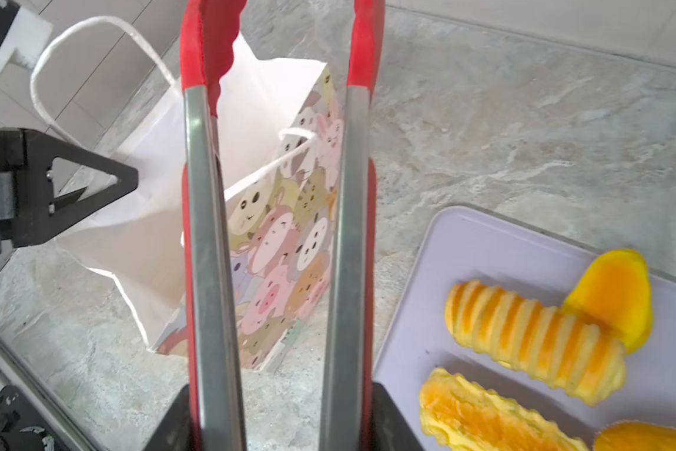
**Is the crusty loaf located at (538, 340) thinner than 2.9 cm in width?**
No

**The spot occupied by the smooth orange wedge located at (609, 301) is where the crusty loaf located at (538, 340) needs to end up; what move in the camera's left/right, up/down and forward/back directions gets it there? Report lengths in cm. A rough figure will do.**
Right by 8 cm; up by 3 cm; forward by 2 cm

